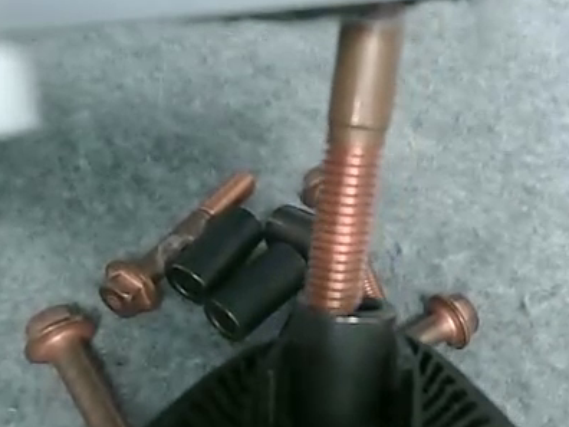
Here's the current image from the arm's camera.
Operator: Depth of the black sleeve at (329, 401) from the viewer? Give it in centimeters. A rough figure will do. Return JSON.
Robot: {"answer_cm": 11}
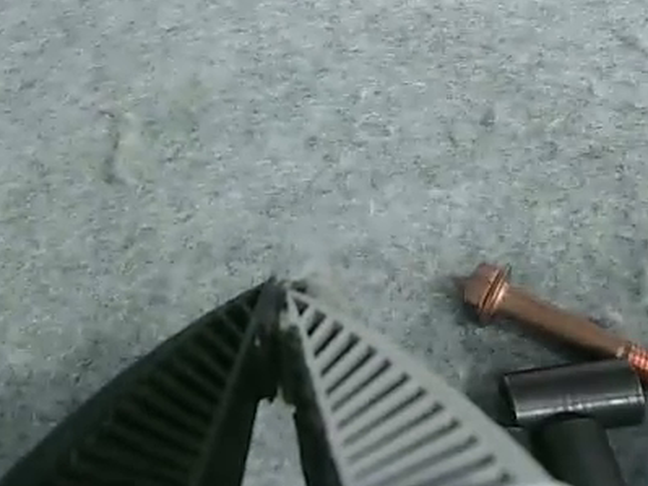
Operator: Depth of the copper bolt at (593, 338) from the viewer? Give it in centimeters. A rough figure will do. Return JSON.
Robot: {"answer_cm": 21}
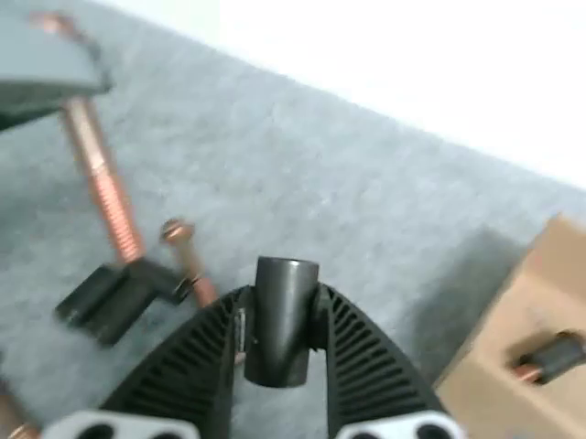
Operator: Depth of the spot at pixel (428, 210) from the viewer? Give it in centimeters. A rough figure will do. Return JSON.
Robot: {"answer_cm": 33}
